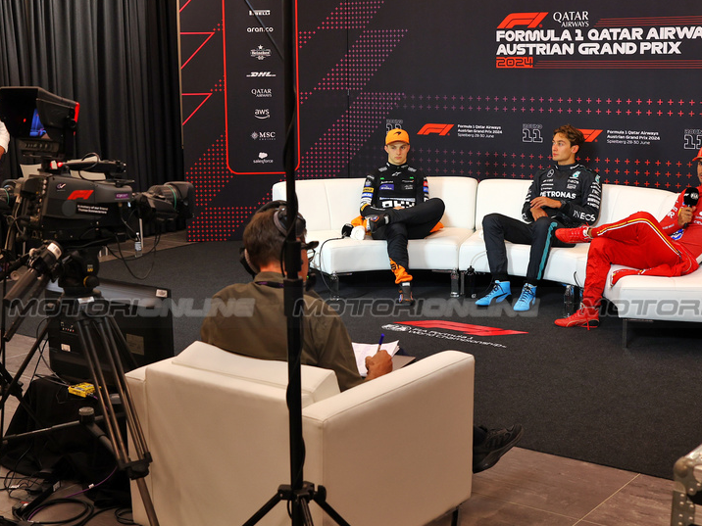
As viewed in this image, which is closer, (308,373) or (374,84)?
(308,373)

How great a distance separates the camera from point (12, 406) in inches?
171

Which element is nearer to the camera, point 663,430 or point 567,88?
point 663,430

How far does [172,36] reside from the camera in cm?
893

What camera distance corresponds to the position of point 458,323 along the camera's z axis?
238 inches

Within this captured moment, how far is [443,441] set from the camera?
113 inches

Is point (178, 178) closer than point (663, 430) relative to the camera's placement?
No

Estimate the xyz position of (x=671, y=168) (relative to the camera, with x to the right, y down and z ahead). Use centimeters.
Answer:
(223, -65, 712)

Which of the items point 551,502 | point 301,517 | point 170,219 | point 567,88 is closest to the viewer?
point 301,517

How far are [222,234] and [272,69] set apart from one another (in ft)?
4.90

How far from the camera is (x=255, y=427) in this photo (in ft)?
8.20

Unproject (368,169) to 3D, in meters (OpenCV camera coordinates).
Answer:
(0.13, -0.76, 8.11)

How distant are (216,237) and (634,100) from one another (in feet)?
11.9

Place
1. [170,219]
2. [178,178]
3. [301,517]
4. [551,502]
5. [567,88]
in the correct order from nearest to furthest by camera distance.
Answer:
[301,517] < [170,219] < [551,502] < [567,88] < [178,178]

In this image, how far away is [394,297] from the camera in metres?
6.74

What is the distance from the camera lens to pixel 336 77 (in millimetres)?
8100

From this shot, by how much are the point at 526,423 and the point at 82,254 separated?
231 cm

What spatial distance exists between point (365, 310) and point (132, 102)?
343 centimetres

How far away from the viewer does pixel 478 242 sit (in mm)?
6694

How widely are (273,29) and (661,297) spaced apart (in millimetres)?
4201

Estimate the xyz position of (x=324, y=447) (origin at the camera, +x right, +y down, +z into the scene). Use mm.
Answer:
(-67, 454, 2404)

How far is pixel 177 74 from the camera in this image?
9045mm

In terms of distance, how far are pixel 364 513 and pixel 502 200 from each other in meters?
4.64
